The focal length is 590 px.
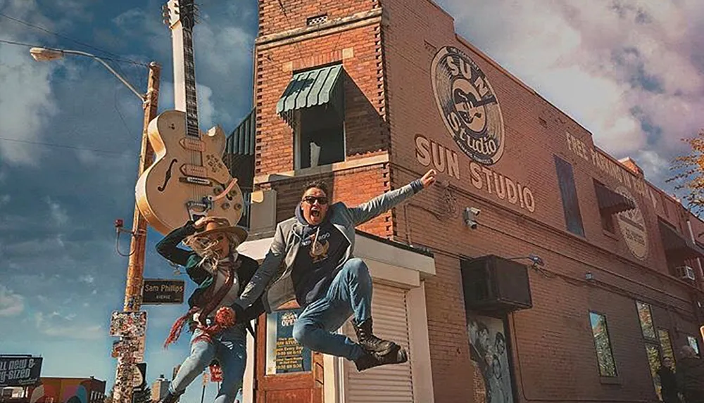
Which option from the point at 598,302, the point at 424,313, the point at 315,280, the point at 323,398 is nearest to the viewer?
the point at 315,280

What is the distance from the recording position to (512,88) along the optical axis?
50.7 feet

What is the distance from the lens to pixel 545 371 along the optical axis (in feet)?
40.9

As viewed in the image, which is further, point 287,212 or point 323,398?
point 287,212

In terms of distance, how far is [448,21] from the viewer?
13.8 m

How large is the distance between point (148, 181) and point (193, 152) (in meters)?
0.97

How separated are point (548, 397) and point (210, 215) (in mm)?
8184

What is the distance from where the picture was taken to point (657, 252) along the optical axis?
20.8 metres

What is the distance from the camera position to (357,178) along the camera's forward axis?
10633mm

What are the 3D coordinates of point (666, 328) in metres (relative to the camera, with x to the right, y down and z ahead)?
(10.14, 4.09, 19.06)

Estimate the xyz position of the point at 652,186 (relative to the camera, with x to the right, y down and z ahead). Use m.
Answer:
(11.55, -0.57, 22.73)

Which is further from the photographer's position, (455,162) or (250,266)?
(455,162)

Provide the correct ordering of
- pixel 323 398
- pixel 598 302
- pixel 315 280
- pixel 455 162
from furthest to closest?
pixel 598 302, pixel 455 162, pixel 323 398, pixel 315 280

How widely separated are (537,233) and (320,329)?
1117cm

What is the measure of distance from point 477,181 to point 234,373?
926 cm

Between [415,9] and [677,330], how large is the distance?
14523mm

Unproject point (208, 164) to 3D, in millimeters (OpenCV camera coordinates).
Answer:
(-2149, -557, 8820)

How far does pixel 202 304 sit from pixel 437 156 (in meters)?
8.07

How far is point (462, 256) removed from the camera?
450 inches

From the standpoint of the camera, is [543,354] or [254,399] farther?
[543,354]

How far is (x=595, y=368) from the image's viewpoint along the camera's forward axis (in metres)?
14.4

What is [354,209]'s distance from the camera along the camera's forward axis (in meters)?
4.65

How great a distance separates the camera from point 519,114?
1534 centimetres
